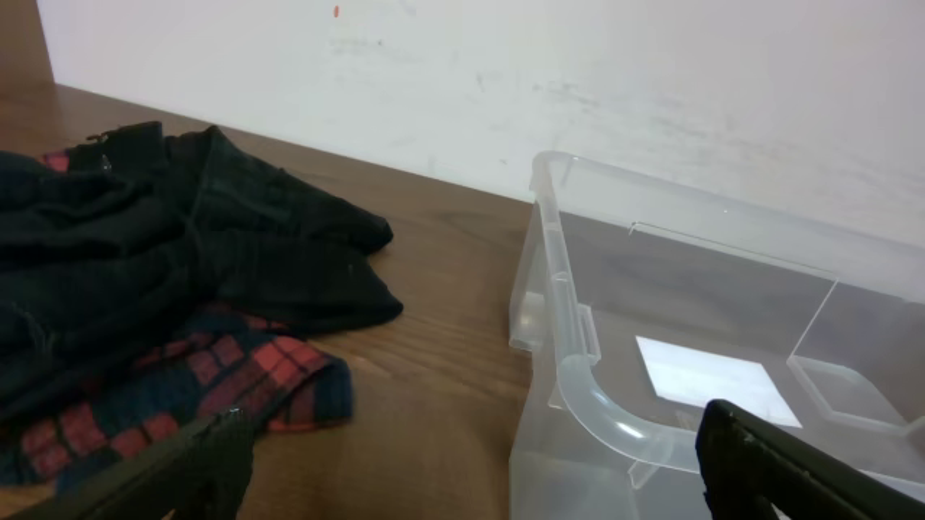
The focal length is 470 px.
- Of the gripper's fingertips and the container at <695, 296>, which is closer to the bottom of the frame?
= the gripper's fingertips
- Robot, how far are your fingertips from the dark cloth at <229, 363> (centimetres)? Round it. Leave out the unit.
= 21
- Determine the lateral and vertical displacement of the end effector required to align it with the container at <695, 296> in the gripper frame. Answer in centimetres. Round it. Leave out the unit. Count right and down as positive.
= [20, 14]
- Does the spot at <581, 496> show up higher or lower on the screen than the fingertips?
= lower
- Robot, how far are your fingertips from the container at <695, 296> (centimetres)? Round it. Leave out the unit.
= 38
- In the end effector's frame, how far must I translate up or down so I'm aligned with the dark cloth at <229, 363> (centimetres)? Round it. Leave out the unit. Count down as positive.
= 9
